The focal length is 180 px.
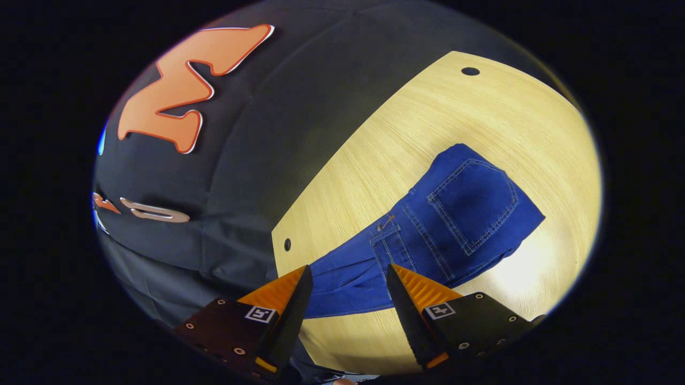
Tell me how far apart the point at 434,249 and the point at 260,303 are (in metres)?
0.21

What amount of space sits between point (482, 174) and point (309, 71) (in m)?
0.37

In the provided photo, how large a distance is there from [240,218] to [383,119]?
24.24 inches

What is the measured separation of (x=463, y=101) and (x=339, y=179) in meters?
0.39

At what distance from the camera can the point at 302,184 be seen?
1.839 ft

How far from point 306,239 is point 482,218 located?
0.46 m

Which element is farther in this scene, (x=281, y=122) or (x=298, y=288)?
(x=281, y=122)

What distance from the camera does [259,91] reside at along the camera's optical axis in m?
0.24

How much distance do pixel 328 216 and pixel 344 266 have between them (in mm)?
169

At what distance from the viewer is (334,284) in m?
0.33

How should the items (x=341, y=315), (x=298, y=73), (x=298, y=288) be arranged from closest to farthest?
(x=298, y=288), (x=298, y=73), (x=341, y=315)

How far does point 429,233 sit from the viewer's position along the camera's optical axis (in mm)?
212

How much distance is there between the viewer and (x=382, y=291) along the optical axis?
244 millimetres

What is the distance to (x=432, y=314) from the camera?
0.188 ft

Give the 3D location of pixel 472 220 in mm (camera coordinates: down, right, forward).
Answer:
(34, 163, 172)

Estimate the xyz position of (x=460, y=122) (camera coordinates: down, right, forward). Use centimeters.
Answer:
(-16.0, 22.2, 24.2)

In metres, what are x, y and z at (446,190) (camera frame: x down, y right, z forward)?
(-0.011, 0.143, 0.210)

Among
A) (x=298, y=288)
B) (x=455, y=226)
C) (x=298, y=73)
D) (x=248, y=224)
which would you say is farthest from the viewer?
(x=248, y=224)

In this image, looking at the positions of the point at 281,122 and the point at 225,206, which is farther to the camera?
the point at 225,206

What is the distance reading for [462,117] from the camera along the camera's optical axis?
0.786 feet

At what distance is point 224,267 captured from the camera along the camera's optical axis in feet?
1.90

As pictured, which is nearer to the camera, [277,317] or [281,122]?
[277,317]

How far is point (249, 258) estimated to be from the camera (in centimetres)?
64.7
